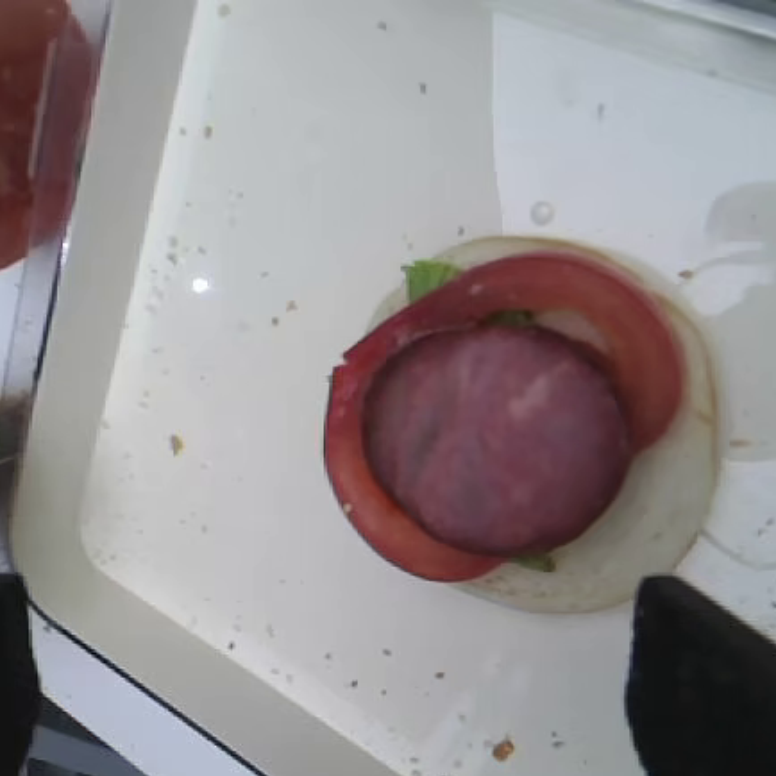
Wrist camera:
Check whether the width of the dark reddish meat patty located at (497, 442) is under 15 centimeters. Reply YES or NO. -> YES
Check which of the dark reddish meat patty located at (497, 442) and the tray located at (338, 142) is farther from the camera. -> The tray, I'd say.
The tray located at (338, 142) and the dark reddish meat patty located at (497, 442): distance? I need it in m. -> My estimate is 0.10 meters.
